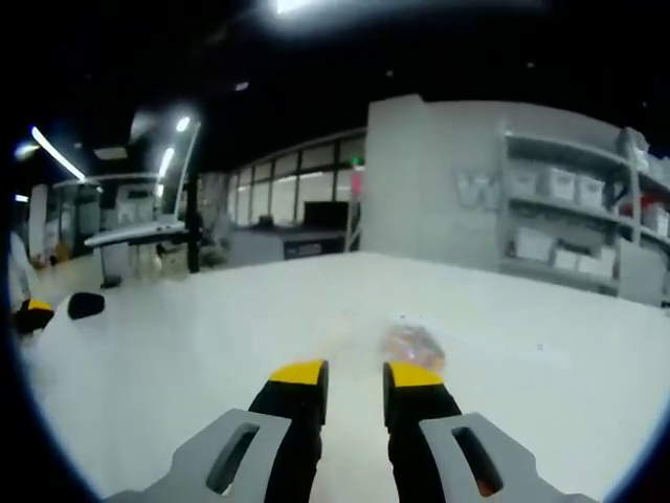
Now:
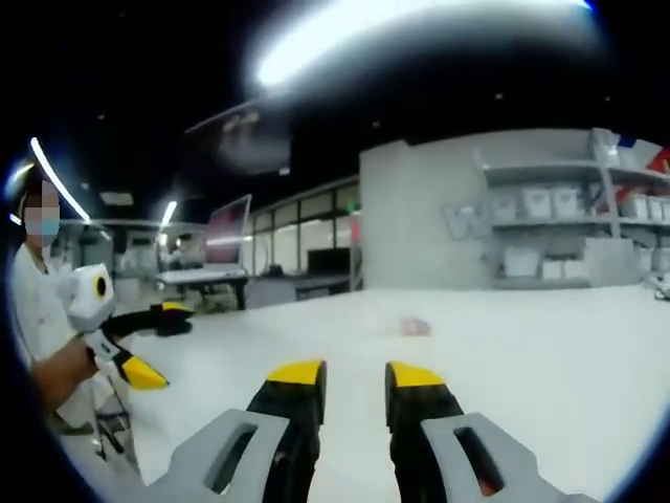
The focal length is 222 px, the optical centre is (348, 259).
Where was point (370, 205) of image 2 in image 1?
[375, 160]
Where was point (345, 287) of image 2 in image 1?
[340, 245]
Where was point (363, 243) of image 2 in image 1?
[364, 199]
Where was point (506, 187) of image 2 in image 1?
[528, 160]
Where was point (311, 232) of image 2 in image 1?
[310, 184]
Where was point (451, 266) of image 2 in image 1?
[457, 235]
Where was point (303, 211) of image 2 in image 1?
[303, 162]
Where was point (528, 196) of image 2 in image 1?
[552, 175]
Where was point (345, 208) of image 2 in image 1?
[349, 161]
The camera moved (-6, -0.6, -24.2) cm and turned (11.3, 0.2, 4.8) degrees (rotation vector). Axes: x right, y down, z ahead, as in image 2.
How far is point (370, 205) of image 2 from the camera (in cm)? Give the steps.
Match in image 1: (375, 160)
Lens distortion: too large to triangulate
Depth by eye ≈ 339.9 cm
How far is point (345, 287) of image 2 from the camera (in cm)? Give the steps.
Match in image 1: (340, 245)
Lens distortion: small
Without the rotation = (340, 245) rotated by (-11.3, -0.2, -4.8) degrees = (340, 290)
Parallax in x = 340 - 345 = -5 px, too small to triangulate
Depth by eye ≈ 298.3 cm
